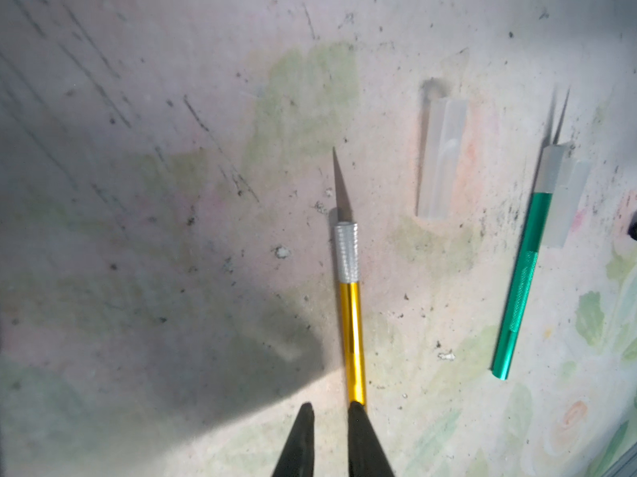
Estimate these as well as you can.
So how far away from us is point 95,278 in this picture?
7.3 cm
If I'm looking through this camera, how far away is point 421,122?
9.8 cm
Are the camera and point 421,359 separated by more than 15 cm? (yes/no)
no
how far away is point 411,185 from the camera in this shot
10.2 cm
